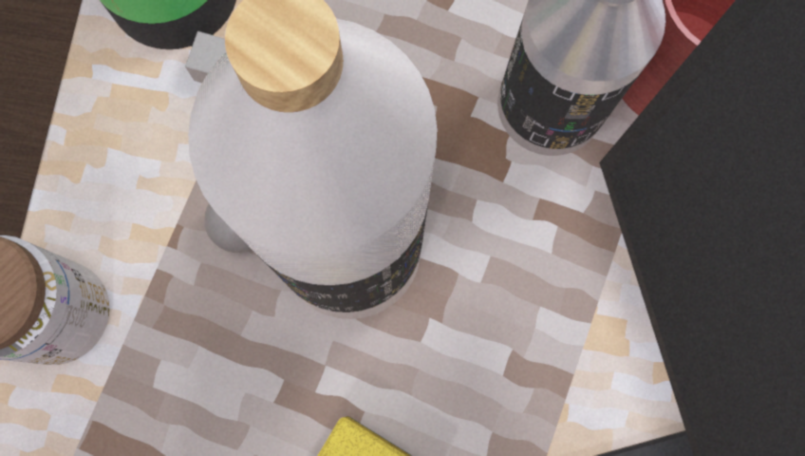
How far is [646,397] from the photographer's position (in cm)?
50.7

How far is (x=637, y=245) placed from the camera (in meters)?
0.379

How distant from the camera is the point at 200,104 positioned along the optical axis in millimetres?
285

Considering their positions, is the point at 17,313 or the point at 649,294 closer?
the point at 649,294

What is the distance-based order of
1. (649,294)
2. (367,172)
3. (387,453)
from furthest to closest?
(387,453)
(649,294)
(367,172)

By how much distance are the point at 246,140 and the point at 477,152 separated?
300mm

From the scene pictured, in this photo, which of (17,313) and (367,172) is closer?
(367,172)

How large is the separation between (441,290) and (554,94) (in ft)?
0.476

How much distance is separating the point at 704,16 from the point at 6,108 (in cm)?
120.0

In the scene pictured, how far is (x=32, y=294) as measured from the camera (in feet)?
1.353

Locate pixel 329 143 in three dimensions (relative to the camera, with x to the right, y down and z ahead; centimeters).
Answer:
(-2.2, -2.5, 24.9)

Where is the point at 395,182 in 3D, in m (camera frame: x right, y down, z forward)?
(-0.002, -0.015, 0.278)

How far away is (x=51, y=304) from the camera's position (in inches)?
16.91

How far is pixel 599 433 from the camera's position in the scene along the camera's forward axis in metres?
0.503

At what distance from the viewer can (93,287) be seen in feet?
1.610

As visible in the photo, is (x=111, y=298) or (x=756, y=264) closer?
(x=756, y=264)

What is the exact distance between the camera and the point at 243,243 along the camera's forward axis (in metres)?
0.494

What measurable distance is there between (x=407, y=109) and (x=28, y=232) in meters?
0.348

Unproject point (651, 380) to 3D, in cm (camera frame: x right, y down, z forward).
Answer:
(15.2, 9.3, 50.9)

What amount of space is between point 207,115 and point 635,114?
1.134 ft

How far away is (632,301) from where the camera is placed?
51.9cm

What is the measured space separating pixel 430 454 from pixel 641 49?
0.853 feet

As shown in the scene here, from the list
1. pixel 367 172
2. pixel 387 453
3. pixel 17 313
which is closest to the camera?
pixel 367 172
